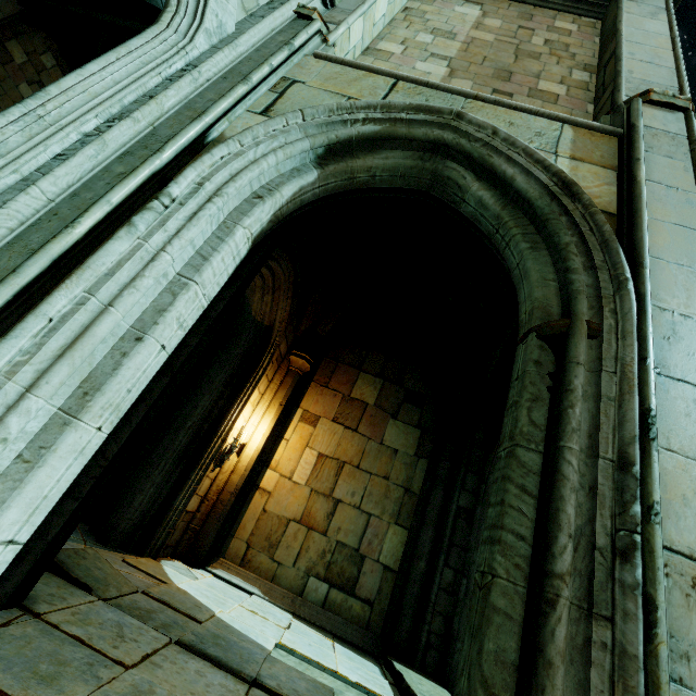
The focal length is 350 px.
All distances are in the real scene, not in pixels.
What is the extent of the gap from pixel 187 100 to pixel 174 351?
226cm

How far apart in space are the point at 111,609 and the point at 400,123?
5271 millimetres

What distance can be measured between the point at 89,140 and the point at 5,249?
1.08 metres

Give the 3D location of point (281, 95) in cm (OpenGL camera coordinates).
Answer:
(-68, 258, -355)

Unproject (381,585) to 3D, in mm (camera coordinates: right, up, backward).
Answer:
(633, -4532, -6637)

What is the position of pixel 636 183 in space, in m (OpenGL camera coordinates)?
(2.40, 1.37, -2.90)

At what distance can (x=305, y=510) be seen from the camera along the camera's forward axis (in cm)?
720

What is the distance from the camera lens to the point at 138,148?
278 cm

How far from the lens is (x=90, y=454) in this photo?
2158mm

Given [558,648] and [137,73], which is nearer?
[558,648]

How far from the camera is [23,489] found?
1830 mm

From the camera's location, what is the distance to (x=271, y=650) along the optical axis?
13.0 feet

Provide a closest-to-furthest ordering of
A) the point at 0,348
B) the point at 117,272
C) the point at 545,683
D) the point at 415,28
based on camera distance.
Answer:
1. the point at 545,683
2. the point at 0,348
3. the point at 117,272
4. the point at 415,28

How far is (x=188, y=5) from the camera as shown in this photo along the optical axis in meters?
3.37

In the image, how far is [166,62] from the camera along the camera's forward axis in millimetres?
3137

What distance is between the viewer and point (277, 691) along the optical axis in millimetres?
3000

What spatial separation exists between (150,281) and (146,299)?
15cm

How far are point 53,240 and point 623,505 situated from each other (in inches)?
140

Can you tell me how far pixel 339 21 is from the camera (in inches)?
177

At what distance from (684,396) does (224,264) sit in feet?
10.3

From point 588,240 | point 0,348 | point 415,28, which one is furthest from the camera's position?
point 415,28

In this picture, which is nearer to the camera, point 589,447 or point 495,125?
point 589,447

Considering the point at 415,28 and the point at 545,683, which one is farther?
the point at 415,28
